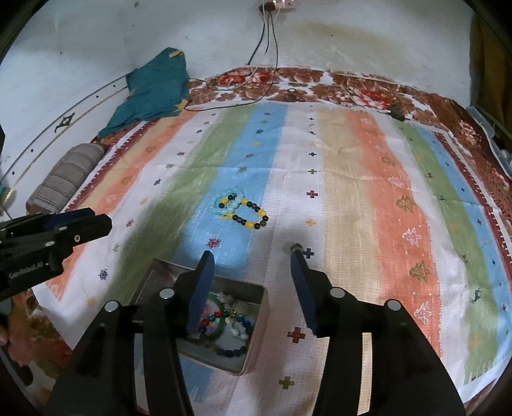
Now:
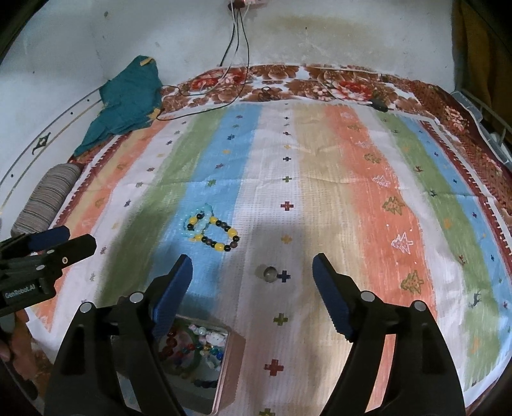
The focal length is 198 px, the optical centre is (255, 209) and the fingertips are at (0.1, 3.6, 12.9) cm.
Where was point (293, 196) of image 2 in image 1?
[318, 186]
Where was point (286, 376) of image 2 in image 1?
[307, 345]
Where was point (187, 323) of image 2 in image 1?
[215, 292]
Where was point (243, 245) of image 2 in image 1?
[272, 225]
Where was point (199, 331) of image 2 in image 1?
[226, 299]
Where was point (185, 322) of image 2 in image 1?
[213, 290]
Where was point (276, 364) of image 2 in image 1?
[299, 331]
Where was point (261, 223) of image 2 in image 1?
[288, 207]
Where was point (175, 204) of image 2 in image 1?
[207, 185]
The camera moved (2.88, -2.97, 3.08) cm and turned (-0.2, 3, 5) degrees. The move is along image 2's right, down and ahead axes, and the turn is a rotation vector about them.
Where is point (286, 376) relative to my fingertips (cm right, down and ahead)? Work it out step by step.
Match in image 1: (307, 345)
Lens distortion: too large to triangulate
Estimated depth ≈ 15.2 cm
Right of the camera ≈ 3.3 cm
Down from the camera ≈ 17.9 cm
Offset = (right, down, depth) - fingertips = (3.3, 17.9, 15.2) - (0.1, 3.6, 12.9) = (3.2, 14.3, 2.3) cm
If I closed now, would that point be between the fingertips? no
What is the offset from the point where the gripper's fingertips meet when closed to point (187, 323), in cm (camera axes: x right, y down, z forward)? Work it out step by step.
Match in image 1: (215, 292)
Lens distortion: too large to triangulate
Estimated depth ≈ 19.7 cm
Right of the camera ≈ -8.2 cm
Down from the camera ≈ 13.7 cm
Offset = (right, down, depth) - fingertips = (-8.2, 13.7, 19.7) - (0.1, 3.6, 12.9) = (-8.3, 10.1, 6.8) cm
If I closed now, would that point be between the fingertips? no
